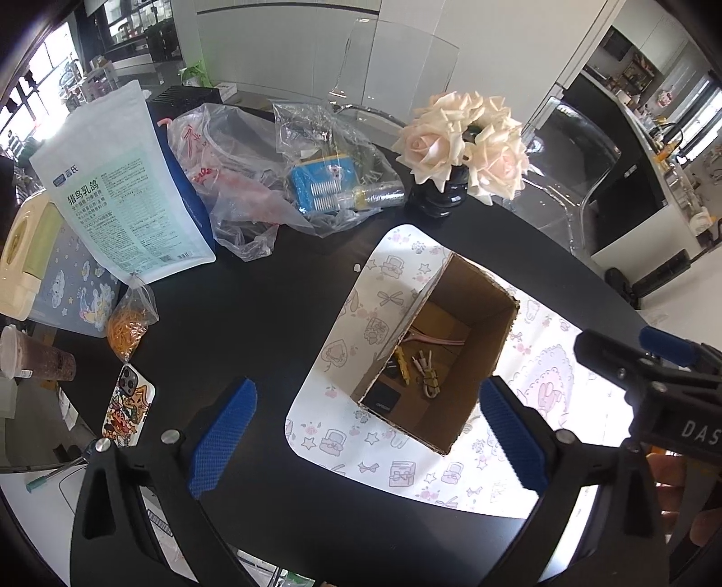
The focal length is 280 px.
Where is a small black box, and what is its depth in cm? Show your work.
Location: (384, 400)
Edges: (373, 411), (390, 386)
Apparent size = sqrt((390 - 373)^2 + (411 - 386)^2) = 30 px
Physical size ≈ 3.9 cm
Distance = focal length * physical size / apparent size = 280 * 3.9 / 30 = 36.4 cm
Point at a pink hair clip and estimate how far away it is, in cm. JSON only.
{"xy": [440, 341], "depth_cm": 39.2}
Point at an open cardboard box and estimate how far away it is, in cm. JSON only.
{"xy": [479, 312], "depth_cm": 36.2}
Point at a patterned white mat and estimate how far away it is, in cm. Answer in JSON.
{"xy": [397, 470], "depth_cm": 34.1}
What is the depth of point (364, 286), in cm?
41.8
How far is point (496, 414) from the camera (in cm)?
9.7
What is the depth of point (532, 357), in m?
0.422
